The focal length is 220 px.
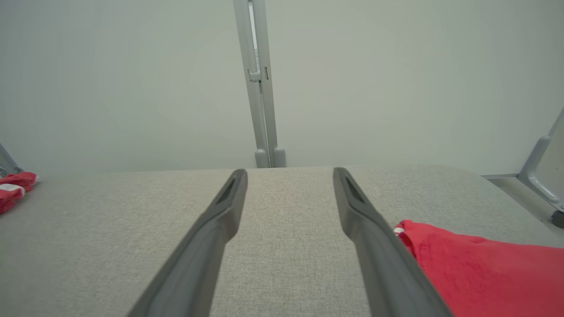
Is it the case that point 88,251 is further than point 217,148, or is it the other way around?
point 217,148

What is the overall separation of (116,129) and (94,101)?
97 mm

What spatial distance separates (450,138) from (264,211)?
66.7 cm

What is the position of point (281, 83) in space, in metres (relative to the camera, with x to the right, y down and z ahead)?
(0.000, -0.210, 0.610)

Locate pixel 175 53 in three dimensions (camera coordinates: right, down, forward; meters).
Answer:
(-0.283, -0.279, 0.572)

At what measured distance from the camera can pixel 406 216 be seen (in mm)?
273

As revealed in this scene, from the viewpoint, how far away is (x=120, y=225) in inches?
11.54

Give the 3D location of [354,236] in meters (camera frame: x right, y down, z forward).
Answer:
(0.028, 0.030, 0.083)

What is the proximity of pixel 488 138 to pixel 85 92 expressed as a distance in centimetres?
122.4

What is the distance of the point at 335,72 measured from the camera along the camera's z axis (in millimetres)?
588

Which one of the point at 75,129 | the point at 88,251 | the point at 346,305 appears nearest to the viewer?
the point at 346,305

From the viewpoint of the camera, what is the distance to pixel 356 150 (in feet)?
2.276

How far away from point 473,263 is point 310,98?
51.9cm

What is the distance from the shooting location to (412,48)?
548 mm

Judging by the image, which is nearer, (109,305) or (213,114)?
(109,305)

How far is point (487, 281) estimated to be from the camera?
17.5cm

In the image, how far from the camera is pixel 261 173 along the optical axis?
0.388 m

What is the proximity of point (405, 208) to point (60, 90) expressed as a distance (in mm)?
915

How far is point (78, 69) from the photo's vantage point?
583mm

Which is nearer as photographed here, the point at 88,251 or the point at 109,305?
the point at 109,305

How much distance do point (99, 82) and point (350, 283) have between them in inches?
30.83

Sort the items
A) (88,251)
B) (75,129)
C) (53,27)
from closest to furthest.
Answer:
(88,251), (53,27), (75,129)

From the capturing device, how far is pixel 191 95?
2.057 feet
